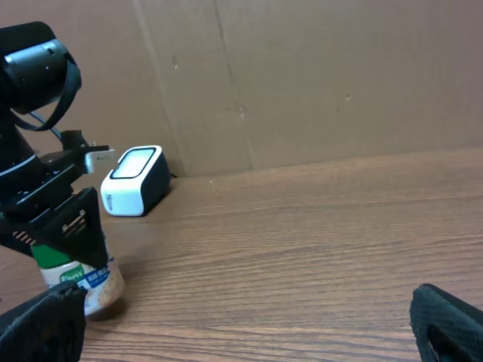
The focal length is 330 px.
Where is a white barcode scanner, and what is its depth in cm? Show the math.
Location: (134, 189)
Endpoints: (103, 181), (169, 181)
Size in the image = 169 - 103 = 66 px
Physical size ~ 11.6 cm
Distance from the camera = focal length * physical size / size in the image = 330 * 11.6 / 66 = 58.0 cm
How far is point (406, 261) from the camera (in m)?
0.35
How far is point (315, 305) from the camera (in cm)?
32.3
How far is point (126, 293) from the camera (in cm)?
39.6
